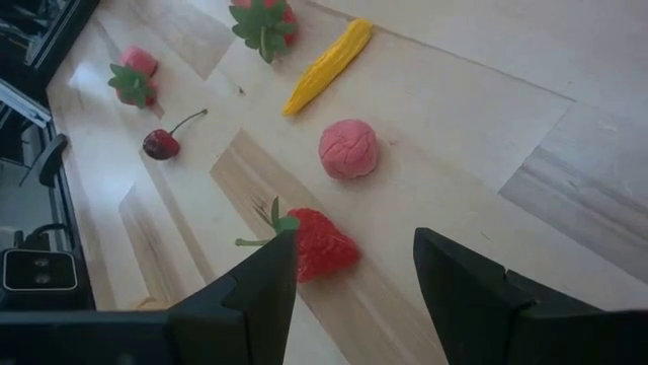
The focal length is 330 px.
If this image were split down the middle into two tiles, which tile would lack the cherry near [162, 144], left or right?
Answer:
right
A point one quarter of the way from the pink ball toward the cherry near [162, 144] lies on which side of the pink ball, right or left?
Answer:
left
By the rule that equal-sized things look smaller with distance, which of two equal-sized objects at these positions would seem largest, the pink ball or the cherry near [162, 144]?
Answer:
the pink ball
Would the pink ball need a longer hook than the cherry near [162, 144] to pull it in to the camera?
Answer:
no
